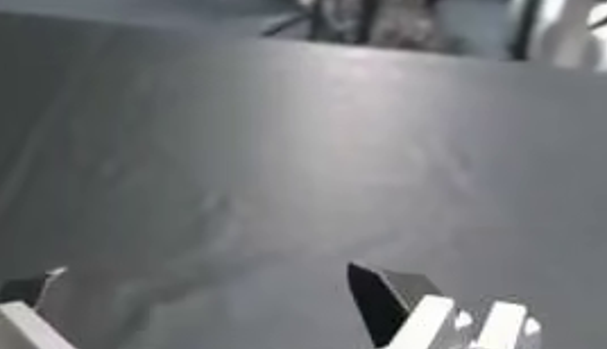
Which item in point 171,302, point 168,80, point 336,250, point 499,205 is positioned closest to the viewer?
point 171,302

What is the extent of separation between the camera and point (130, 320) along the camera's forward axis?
322 mm

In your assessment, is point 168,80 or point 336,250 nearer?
point 336,250

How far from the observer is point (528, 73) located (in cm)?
61.7

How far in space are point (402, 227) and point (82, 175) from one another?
0.580 ft

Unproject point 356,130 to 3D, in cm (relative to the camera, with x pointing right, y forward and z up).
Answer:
(3.3, 49.9, 3.0)

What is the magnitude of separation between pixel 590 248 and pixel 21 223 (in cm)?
29.4

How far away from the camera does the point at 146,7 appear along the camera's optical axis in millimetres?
3050

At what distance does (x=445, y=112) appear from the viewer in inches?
21.21

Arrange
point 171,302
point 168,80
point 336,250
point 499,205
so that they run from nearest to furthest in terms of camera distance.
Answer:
point 171,302, point 336,250, point 499,205, point 168,80

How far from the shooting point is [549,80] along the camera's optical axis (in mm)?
608

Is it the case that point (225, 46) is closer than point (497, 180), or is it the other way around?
point (497, 180)

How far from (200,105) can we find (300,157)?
88 millimetres

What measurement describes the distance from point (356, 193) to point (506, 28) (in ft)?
9.857

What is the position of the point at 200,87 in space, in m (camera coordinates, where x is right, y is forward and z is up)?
(-0.074, 0.528, 0.062)

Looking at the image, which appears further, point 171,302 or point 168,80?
point 168,80

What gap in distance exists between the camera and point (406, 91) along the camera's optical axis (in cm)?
56.1

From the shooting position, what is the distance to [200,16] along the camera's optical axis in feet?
9.870

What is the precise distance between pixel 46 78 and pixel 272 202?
8.15 inches

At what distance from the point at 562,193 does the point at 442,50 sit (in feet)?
8.418

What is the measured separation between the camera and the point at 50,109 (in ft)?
1.545

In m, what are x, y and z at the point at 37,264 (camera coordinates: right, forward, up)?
(-0.126, 0.343, -0.043)

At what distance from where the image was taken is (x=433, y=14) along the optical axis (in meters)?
3.285
